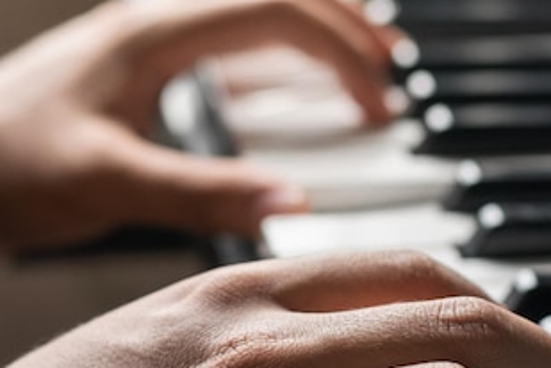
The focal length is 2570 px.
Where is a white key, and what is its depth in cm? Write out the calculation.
Position in the image: (368, 231)
Edges: (264, 234), (473, 224)
Span in the image = sqrt((473 - 264)^2 + (234 - 224)^2) = 209 px
Physical span ≈ 5.9 cm
Depth = focal length * physical span / span in the image = 2570 * 5.9 / 209 = 72.6 cm
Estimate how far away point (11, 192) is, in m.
0.836
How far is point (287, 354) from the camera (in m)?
0.614
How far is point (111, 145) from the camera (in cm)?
81.5
